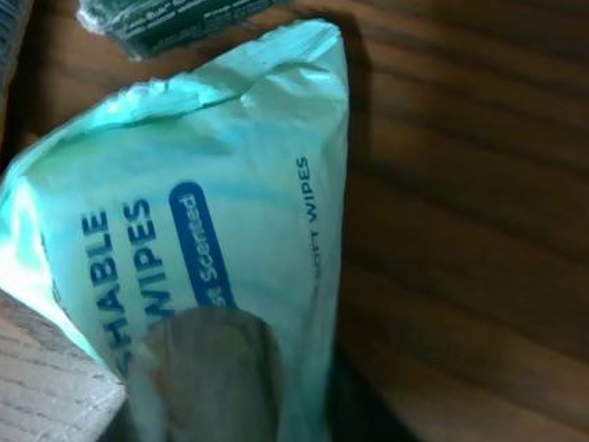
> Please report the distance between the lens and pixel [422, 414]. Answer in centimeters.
10.2
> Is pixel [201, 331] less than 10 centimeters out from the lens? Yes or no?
yes
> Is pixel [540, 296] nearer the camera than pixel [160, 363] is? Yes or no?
no
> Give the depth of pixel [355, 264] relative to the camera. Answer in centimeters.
9.9
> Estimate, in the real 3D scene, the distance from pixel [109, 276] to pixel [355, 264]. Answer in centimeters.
5.3
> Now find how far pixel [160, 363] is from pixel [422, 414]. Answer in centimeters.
6.4
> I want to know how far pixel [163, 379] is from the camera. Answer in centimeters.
6.3
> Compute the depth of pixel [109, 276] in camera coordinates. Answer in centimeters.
6.5
